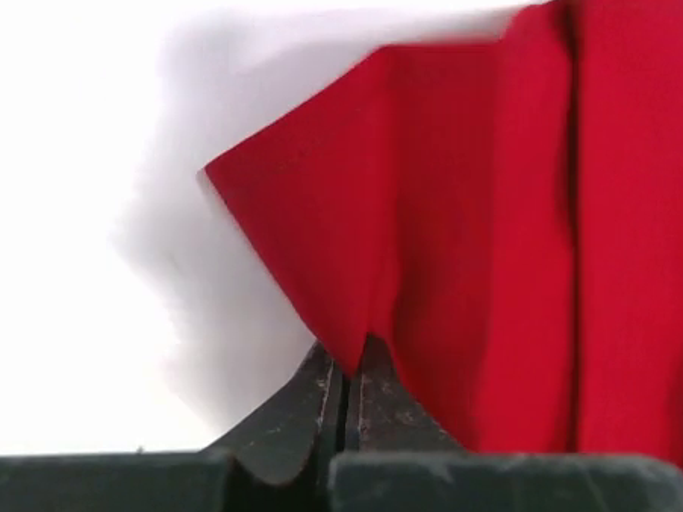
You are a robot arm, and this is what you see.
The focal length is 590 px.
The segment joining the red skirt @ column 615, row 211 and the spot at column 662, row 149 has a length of 25 millimeters.
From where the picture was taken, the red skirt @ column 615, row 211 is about 186 millimeters away.
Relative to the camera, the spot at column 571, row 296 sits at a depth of 185 millimeters.
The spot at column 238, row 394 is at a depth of 213 millimeters.
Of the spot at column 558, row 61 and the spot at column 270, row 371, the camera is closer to the spot at column 558, row 61.
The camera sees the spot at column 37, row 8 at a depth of 173 millimeters.
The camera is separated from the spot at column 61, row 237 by 188 millimeters.
